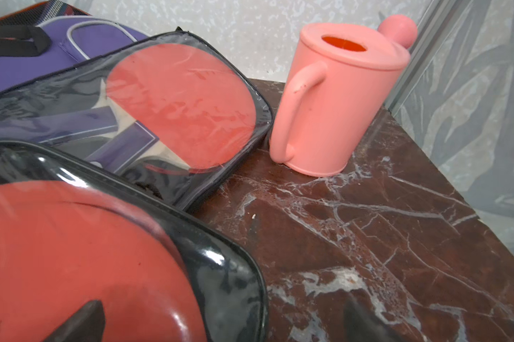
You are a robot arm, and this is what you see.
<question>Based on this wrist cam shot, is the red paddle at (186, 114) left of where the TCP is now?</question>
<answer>Yes</answer>
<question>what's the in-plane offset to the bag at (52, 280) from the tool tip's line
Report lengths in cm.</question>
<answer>7.1 centimetres to the left, then 0.5 centimetres up</answer>
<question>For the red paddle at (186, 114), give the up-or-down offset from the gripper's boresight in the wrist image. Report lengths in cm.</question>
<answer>2.7 centimetres up</answer>
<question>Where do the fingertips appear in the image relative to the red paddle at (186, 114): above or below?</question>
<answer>Below</answer>
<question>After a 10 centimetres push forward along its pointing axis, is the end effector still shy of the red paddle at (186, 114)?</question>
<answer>Yes</answer>
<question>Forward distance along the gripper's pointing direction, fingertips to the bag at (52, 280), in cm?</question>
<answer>0.9 centimetres</answer>
